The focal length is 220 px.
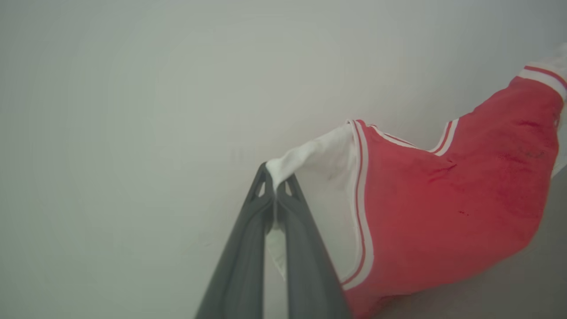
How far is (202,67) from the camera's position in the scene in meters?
0.250

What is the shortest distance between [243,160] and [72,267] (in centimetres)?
29.9

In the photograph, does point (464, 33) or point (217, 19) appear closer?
point (217, 19)

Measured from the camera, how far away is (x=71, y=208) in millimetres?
269

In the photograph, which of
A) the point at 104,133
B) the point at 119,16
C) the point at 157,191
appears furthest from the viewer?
the point at 157,191

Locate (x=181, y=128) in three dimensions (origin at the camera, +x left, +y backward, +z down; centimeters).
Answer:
(12.5, -26.8, -3.1)

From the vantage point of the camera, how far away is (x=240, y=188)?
1.041 feet

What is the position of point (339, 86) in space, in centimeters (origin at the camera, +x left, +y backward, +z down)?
(-7.9, -29.6, -9.2)

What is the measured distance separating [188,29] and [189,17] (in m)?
0.013

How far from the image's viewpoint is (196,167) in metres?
0.290

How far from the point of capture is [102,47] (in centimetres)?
22.1

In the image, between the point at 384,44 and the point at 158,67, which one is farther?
the point at 384,44

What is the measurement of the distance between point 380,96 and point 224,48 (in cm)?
22.4

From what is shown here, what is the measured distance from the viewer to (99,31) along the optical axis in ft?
0.705

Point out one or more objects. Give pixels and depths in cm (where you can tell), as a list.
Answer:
- pale wall [133, 111]: 24.9 cm
- garment [443, 212]

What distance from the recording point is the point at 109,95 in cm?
23.7

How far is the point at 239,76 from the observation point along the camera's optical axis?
0.263 m

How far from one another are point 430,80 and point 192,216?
1.374 feet
